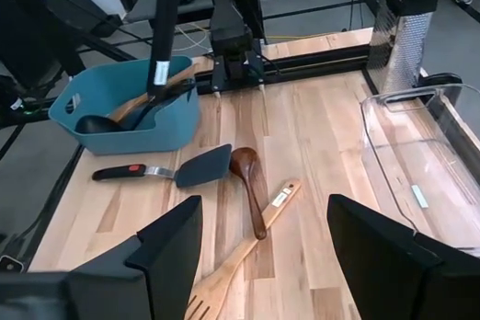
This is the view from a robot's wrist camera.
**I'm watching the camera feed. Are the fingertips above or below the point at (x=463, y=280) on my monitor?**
above

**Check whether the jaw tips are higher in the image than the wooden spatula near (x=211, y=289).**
yes

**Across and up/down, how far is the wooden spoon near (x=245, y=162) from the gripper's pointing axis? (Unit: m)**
left by 0.004 metres / down by 0.149 metres

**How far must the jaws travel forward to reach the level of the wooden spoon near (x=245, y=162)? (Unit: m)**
0.406 metres

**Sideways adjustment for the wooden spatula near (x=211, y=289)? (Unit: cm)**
left by 5.3 centimetres

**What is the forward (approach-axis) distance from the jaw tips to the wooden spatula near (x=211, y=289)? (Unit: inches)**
8.6 inches

